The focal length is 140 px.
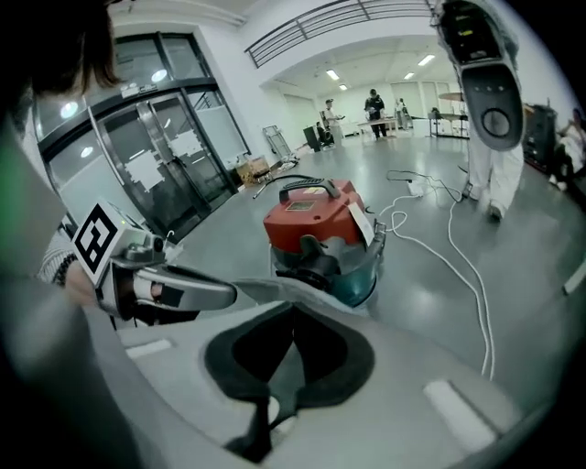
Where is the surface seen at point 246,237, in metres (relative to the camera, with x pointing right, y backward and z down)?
(-0.418, -1.194, 0.035)

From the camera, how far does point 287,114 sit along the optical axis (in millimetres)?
3615

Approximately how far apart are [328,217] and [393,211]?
0.810 meters

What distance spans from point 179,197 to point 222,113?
2.118 meters

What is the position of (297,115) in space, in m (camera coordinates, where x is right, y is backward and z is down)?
(0.117, -4.082, -4.227)

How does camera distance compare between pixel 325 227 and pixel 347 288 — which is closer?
pixel 325 227

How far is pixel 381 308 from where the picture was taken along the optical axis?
0.427 metres

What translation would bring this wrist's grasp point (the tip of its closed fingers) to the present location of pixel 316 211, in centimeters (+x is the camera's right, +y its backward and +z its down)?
(4.9, -14.8, -9.5)

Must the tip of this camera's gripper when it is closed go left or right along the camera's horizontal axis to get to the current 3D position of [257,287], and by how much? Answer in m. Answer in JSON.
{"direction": "left", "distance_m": 0.056}

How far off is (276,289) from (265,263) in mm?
679

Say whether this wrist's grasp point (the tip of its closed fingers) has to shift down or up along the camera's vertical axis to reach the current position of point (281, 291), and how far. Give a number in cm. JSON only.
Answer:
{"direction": "down", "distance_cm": 3.1}

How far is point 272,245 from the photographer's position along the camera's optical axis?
315 millimetres

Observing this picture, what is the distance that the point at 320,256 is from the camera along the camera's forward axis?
0.221 m

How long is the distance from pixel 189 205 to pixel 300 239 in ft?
8.537

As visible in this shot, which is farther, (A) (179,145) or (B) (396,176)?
(A) (179,145)

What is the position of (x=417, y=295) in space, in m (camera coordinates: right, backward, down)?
(0.471, -0.399, 0.236)

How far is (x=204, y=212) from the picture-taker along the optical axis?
2270mm

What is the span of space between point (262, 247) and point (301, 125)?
531.2 centimetres

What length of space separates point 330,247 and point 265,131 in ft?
12.213

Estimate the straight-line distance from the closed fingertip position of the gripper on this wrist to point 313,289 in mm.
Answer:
69

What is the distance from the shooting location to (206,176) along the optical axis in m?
2.231

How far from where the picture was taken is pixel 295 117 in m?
3.991

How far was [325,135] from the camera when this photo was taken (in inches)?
178.74

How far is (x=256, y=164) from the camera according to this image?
8.496 feet

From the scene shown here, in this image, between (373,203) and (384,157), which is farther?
(384,157)

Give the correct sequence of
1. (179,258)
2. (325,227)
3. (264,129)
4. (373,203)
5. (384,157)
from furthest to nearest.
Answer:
(264,129)
(384,157)
(179,258)
(373,203)
(325,227)

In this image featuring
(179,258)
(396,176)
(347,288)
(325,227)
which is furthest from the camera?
(179,258)
